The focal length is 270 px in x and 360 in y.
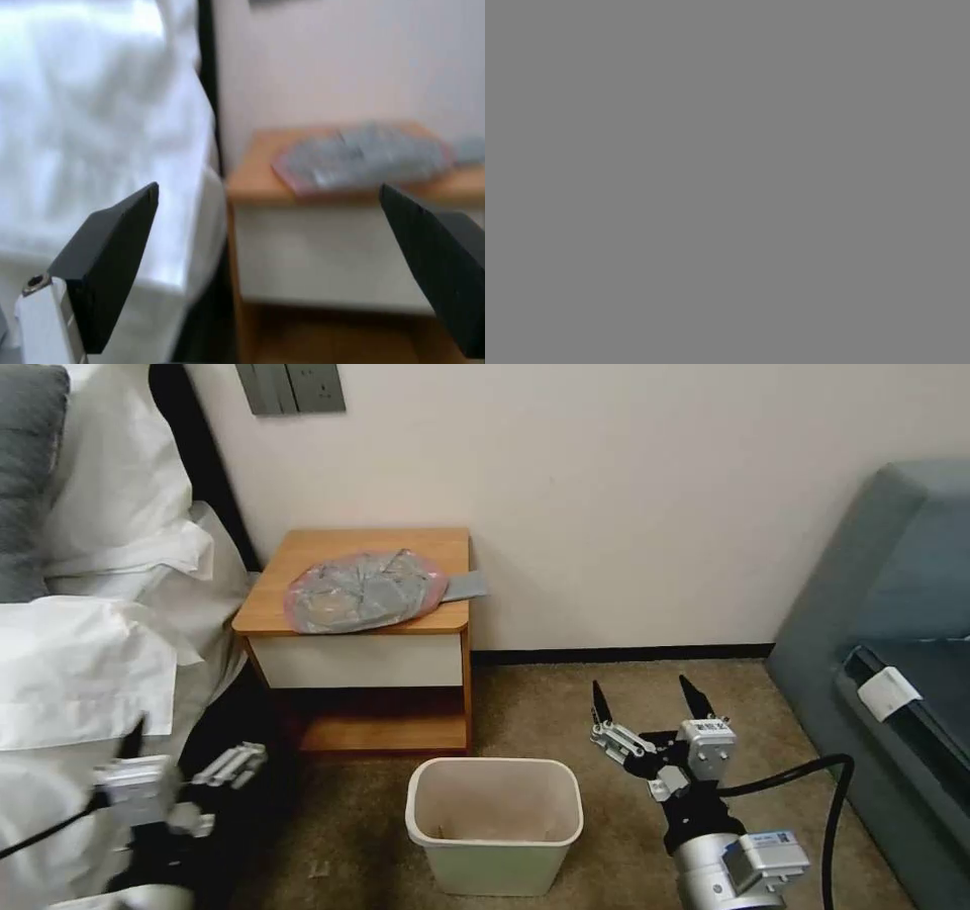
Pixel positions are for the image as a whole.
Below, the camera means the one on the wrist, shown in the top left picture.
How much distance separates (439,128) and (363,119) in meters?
0.178

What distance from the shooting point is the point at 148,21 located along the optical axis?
0.178 meters

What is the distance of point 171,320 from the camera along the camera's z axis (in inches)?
10.82

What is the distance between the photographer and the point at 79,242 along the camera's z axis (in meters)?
0.083

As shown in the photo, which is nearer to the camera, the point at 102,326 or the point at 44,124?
the point at 102,326

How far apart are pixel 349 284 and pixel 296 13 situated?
0.482m

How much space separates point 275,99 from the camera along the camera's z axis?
0.709 m

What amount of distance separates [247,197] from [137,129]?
0.252 metres

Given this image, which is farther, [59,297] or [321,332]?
[321,332]

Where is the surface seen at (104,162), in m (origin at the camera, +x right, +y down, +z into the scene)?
(-0.085, -0.009, 0.164)

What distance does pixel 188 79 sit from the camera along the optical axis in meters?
0.192

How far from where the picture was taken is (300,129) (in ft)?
2.290

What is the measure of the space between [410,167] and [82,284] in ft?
1.226

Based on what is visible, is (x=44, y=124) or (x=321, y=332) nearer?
(x=44, y=124)

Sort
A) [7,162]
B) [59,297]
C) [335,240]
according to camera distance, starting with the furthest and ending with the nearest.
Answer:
[335,240], [7,162], [59,297]

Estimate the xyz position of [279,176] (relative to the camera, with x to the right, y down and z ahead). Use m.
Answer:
(0.060, -0.007, 0.432)

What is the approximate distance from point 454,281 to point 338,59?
2.118 feet

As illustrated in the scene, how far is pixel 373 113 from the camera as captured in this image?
667 millimetres

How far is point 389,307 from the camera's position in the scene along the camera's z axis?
428mm

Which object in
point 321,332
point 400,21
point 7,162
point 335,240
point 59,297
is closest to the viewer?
point 59,297

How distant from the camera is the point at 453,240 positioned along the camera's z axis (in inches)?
3.17

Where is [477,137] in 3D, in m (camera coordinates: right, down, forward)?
(0.571, -0.081, 0.633)

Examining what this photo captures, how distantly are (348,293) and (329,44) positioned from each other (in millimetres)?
445
